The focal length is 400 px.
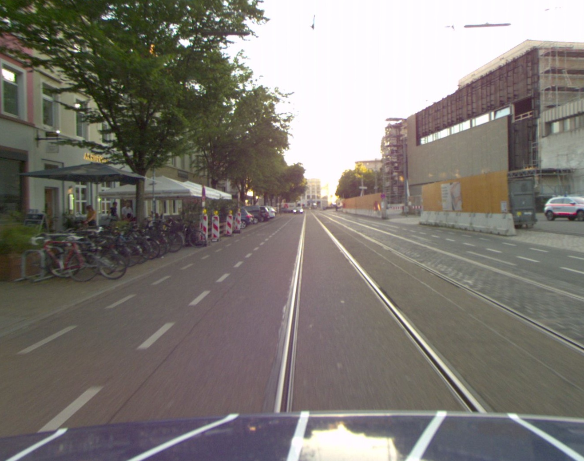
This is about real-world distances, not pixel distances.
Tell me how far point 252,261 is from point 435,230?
14729 mm

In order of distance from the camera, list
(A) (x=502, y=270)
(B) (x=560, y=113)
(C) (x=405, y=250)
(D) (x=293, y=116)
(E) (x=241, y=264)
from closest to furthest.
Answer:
(A) (x=502, y=270)
(E) (x=241, y=264)
(C) (x=405, y=250)
(D) (x=293, y=116)
(B) (x=560, y=113)

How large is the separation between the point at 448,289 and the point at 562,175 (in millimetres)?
44306

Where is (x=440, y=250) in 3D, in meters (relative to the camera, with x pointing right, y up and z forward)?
(5.12, -0.68, 13.75)

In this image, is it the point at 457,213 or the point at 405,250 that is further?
the point at 457,213

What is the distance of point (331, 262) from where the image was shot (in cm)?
1183

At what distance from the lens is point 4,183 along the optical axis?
1561 cm

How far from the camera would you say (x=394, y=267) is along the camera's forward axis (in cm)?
1047

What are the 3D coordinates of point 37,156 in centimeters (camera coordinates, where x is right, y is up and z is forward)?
(-1010, 298, 1635)

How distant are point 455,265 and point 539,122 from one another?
44425 millimetres

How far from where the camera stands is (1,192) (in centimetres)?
1577

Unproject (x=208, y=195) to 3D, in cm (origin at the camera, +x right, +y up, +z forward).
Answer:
(-401, 176, 1985)

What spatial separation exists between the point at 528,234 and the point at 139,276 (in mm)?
17174

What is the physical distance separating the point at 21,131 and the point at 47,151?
45.1 inches

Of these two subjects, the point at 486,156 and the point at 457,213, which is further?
the point at 486,156

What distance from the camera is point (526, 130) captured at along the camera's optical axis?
47.5 metres

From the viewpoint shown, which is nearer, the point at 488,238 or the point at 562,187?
the point at 488,238

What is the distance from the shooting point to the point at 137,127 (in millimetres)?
15008

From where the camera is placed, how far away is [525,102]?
5990 centimetres

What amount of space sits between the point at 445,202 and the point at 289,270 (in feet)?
62.0

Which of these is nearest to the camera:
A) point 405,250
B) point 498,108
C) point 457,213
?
point 405,250

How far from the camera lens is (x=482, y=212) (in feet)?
67.6

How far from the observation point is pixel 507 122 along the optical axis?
50521 mm
